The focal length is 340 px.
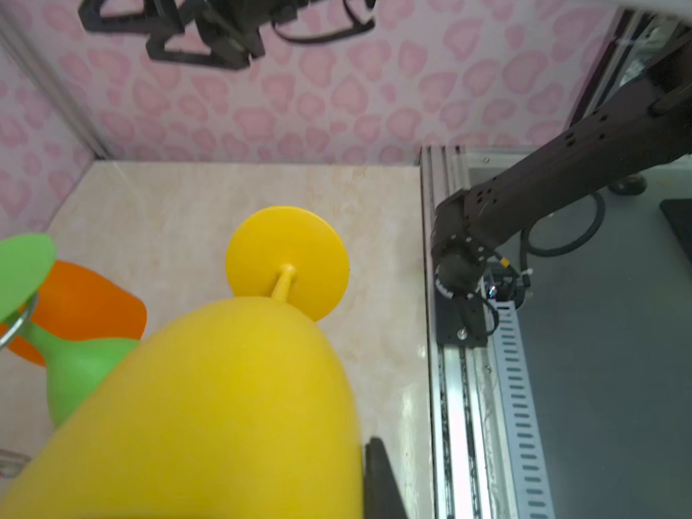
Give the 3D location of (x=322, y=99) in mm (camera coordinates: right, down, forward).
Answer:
(-46, -292, 677)

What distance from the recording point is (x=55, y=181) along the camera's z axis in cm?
72.3

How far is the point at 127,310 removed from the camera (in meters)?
0.30

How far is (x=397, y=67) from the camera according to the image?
613mm

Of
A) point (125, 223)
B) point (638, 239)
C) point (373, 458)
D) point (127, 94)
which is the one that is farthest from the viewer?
point (127, 94)

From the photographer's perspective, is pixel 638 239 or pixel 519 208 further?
pixel 638 239

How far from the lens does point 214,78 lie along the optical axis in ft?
2.19

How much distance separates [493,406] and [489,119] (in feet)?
1.64

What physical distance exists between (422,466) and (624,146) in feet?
1.22

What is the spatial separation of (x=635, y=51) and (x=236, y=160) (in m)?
0.78

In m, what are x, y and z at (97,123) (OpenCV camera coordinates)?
(-0.543, -0.279, 0.775)

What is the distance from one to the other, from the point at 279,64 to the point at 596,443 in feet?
2.38

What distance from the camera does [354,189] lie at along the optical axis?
66.9 centimetres

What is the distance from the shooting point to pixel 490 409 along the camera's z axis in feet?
1.42

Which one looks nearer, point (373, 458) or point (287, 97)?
point (373, 458)

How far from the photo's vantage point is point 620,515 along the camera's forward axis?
1.188 ft

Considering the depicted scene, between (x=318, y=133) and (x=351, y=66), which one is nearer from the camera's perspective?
(x=351, y=66)

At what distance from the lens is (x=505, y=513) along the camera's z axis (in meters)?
0.37

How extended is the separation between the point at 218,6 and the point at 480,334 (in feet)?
1.46

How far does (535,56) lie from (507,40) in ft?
0.19

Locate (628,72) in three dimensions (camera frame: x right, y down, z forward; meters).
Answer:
(0.468, -0.288, 0.549)

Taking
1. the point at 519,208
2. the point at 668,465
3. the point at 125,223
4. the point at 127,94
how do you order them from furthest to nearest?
the point at 127,94 → the point at 125,223 → the point at 668,465 → the point at 519,208

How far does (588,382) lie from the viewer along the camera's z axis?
439 millimetres
